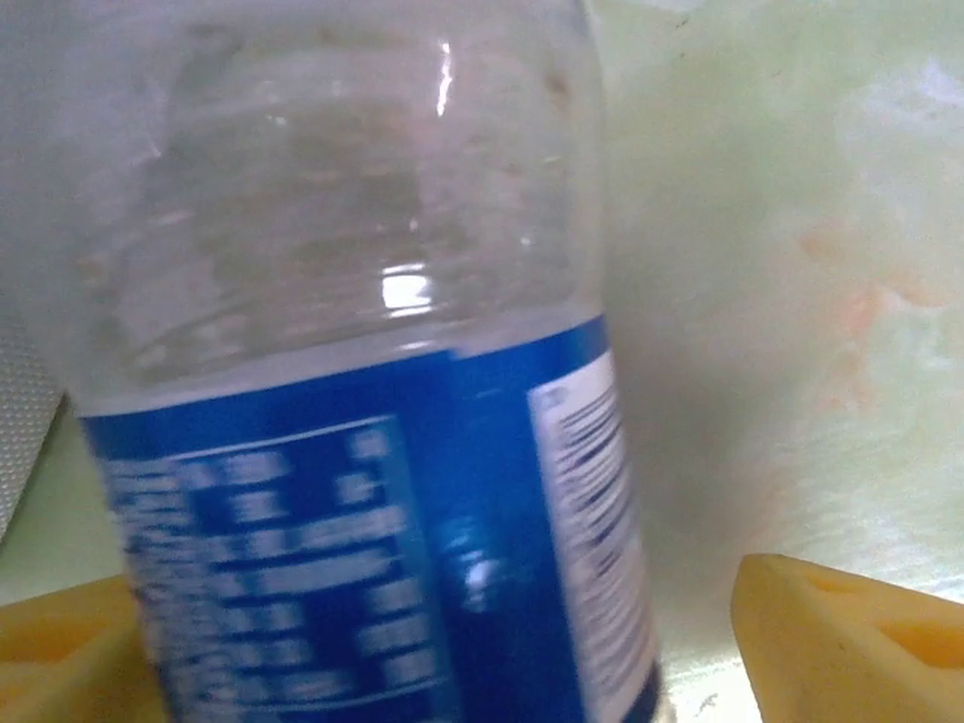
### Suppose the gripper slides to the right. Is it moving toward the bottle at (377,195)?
no

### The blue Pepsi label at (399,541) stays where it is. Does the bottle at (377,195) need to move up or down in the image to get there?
down

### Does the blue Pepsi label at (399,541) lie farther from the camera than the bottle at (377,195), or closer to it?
closer

